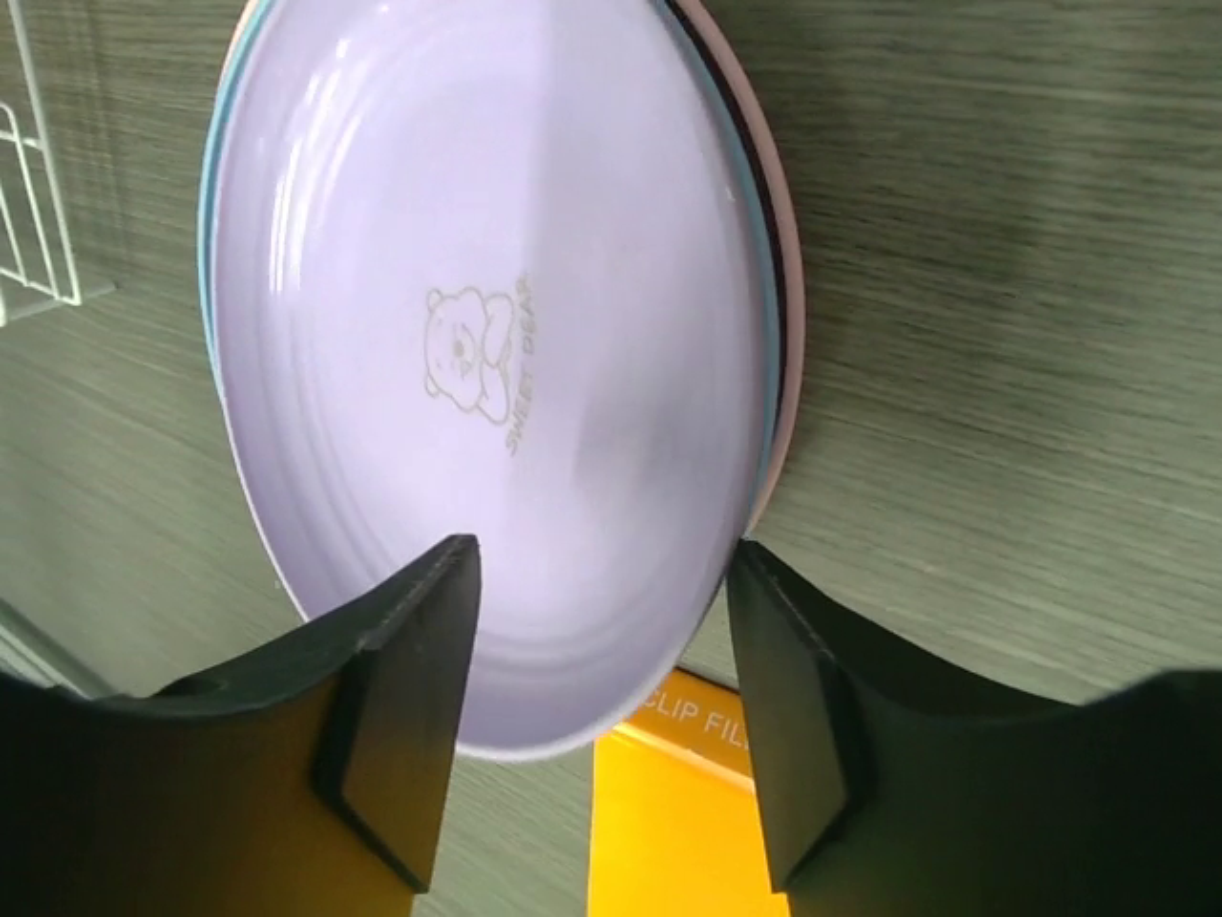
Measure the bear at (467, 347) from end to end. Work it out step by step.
True size ≈ 3.5 cm
Edge pixels: (465, 412), (470, 290)
Size in the image = √((470 - 465)² + (412 - 290)²) = 122 px
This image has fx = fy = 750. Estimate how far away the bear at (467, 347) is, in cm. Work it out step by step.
Distance = focal length × true size / size in the image = 750 × 3.5 / 122 = 21.5 cm
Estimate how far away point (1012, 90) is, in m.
0.140
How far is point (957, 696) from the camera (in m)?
0.070
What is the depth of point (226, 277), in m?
0.227
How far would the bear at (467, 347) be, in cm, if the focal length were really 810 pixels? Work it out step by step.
Distance = focal length × true size / size in the image = 810 × 3.5 / 122 = 23.2 cm
